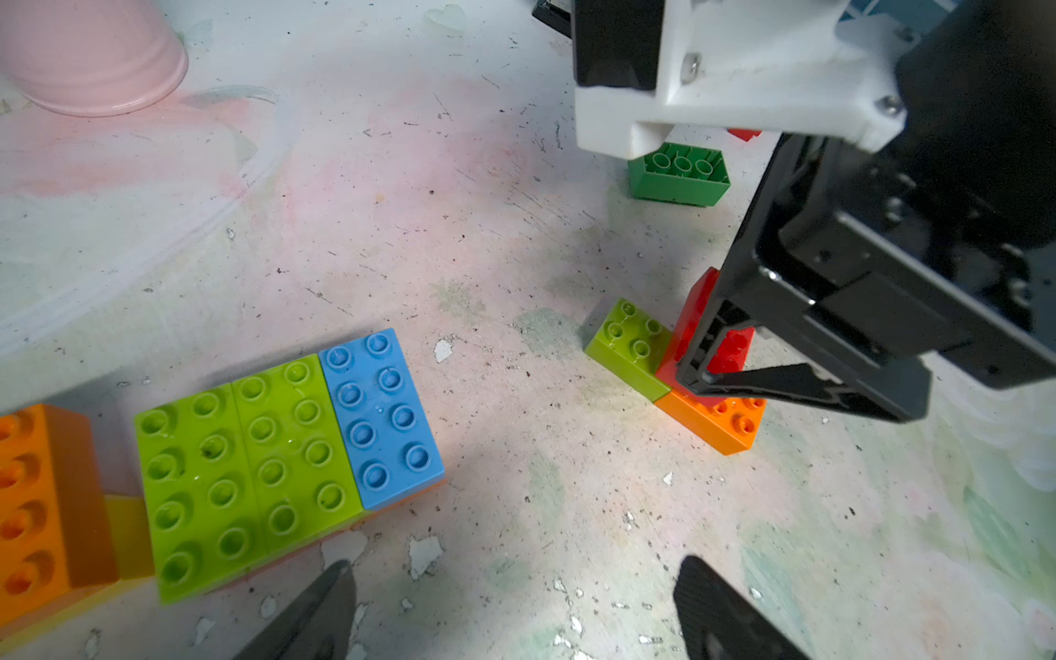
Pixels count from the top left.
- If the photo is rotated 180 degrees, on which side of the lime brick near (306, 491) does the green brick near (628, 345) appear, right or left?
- Left.
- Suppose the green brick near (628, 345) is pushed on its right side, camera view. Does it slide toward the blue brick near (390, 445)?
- Yes.
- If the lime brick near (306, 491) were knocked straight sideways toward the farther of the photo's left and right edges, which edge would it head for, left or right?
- Right.
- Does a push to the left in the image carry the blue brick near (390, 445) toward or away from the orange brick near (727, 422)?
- Away from.
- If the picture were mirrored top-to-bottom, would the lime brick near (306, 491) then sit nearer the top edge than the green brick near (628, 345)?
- Yes.
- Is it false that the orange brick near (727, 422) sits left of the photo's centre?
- Yes.
